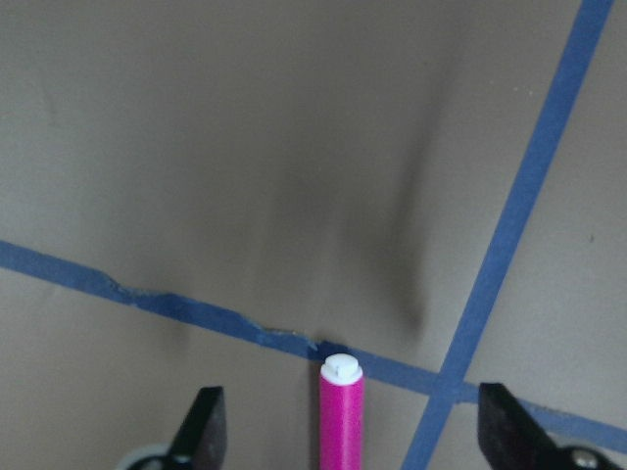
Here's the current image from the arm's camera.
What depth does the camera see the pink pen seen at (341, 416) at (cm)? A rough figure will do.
The pink pen seen at (341, 416) sits about 17 cm away.

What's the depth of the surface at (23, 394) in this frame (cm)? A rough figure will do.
It's about 18 cm away.

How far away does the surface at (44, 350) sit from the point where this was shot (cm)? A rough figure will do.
Roughly 18 cm.

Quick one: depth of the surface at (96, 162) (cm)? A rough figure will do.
It's roughly 16 cm from the lens.

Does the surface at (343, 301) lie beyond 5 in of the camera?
Yes

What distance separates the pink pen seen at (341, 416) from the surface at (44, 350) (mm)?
About 117 mm apart.

